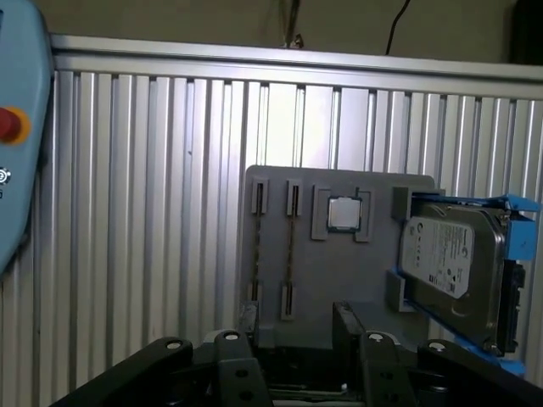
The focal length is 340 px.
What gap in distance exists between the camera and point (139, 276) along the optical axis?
367mm

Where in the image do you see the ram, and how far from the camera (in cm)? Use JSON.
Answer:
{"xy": [292, 245], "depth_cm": 35.9}

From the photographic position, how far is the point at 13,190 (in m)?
0.33

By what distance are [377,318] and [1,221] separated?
0.40 meters

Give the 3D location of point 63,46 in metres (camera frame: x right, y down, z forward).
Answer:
(-0.217, -0.168, 0.344)

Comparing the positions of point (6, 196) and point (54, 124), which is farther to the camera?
point (54, 124)

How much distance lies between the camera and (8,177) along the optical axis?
0.32 m

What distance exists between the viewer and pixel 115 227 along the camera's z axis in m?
0.36

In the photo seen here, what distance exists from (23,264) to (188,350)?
35.6 cm

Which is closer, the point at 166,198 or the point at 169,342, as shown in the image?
the point at 169,342

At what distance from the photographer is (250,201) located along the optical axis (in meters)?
0.35

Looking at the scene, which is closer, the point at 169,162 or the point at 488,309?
the point at 488,309

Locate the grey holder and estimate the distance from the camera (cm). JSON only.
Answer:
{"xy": [332, 271], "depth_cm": 36.5}

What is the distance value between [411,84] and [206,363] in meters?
0.36

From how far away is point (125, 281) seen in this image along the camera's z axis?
366mm

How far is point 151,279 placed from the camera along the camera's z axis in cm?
36.7

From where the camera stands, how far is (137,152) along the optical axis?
358mm

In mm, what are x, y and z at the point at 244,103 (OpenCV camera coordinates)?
(-29, -111, 359)

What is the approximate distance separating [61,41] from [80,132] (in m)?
0.09
